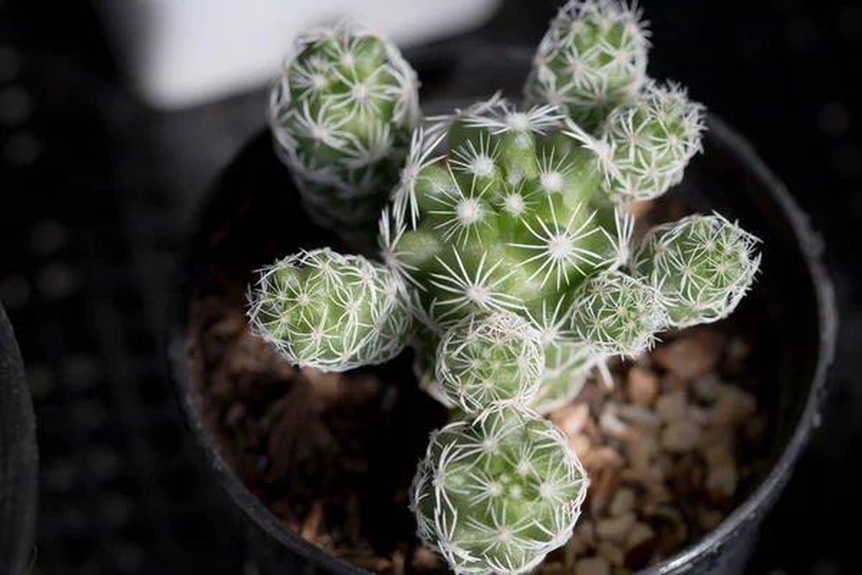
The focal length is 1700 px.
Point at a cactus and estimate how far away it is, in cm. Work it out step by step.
Position in the image: (504, 230)
Edges: (456, 115), (573, 388)
Size in pixels = √((573 − 456)² + (388 − 115)²) = 297 px
True size ≈ 3.2 cm
Depth = focal length × true size ÷ size in pixels = 1700 × 3.2 ÷ 297 = 18.3 cm
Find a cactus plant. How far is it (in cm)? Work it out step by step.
Position in the image: (344, 124)
Edges: (344, 23), (344, 236)
Size in pixels = 236 − 23 = 213 px
True size ≈ 2.5 cm
Depth = focal length × true size ÷ size in pixels = 1700 × 2.5 ÷ 213 = 20.0 cm
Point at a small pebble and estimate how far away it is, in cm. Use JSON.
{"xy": [690, 354], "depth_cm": 22.1}
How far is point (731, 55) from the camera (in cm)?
28.3
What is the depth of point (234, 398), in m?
0.216
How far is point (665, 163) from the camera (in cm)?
18.8
